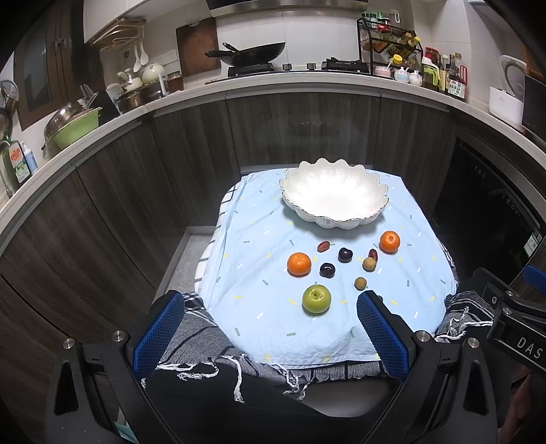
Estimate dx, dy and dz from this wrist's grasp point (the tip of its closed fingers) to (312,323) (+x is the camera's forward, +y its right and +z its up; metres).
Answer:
(0.194, 0.070, -0.118)

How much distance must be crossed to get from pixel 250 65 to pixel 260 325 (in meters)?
1.029

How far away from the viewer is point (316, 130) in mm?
740

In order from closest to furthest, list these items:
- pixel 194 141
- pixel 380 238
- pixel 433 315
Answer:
pixel 433 315
pixel 380 238
pixel 194 141

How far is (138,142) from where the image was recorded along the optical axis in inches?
27.30

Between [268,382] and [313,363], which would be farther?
[313,363]

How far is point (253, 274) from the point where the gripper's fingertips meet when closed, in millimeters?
288

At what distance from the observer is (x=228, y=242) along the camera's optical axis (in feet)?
1.588

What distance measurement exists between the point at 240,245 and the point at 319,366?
309 millimetres

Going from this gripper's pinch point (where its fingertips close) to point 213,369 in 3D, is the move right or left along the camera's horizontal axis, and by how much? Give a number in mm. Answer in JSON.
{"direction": "left", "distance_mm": 70}

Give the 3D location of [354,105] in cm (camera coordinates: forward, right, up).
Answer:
(64.4, 31.6, 47.9)

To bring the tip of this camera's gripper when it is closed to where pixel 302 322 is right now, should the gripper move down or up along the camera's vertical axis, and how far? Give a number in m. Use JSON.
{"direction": "down", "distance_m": 0.117}

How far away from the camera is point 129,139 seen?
63.8 centimetres

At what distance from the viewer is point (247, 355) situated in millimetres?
298

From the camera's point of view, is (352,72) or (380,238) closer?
(380,238)

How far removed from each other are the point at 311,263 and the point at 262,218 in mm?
195

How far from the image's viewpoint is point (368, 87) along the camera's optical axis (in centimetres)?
57.9

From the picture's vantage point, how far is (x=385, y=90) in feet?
1.871

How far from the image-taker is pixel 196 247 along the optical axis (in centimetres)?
114.1

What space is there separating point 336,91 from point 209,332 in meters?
0.816

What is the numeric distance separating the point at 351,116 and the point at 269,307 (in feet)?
2.396

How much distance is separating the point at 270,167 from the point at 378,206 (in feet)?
1.736

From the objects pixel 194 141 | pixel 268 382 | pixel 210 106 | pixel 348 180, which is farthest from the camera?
pixel 194 141

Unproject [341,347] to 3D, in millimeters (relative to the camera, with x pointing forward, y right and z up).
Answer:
(295, 117, -189)

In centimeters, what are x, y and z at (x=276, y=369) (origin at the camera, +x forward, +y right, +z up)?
(28.7, 1.0, -22.1)

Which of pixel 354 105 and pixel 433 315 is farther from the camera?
pixel 354 105

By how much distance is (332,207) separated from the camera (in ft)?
1.780
